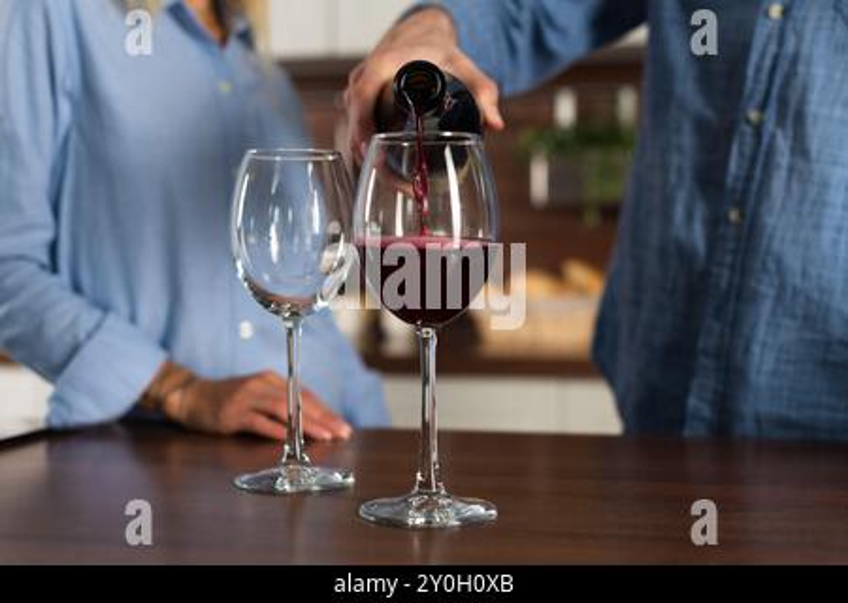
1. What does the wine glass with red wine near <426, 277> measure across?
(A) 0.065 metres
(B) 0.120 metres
A
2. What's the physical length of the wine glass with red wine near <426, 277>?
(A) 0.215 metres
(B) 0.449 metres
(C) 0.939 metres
A
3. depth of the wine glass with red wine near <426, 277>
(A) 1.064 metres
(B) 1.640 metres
A
